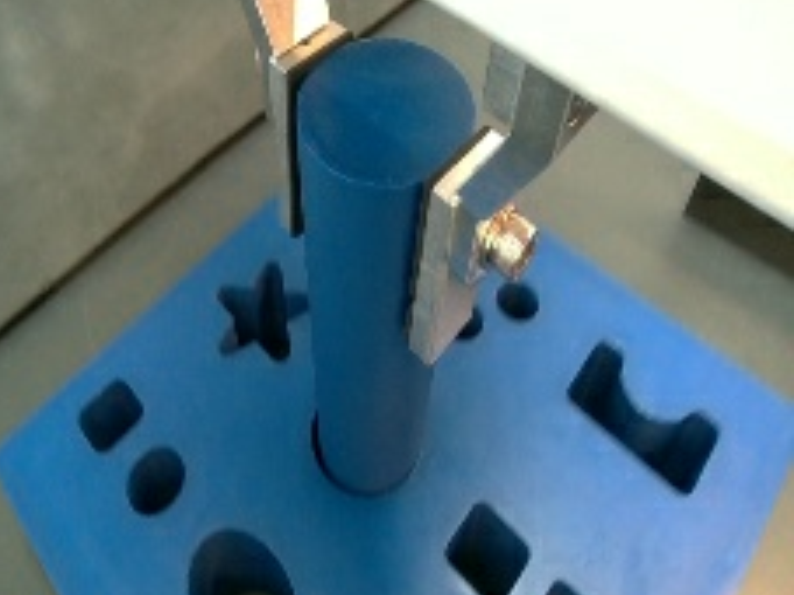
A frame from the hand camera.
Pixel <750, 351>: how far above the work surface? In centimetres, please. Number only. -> 0.0
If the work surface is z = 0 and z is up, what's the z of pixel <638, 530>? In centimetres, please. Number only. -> 5.0
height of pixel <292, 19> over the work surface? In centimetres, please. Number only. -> 16.7
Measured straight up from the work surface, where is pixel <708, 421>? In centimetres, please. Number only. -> 4.9
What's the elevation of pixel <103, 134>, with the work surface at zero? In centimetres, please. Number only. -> 3.6
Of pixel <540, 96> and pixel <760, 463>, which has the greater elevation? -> pixel <540, 96>
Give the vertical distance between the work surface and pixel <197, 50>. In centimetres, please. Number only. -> 4.1
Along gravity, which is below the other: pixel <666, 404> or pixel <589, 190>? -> pixel <589, 190>
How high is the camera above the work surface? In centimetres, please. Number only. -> 23.6
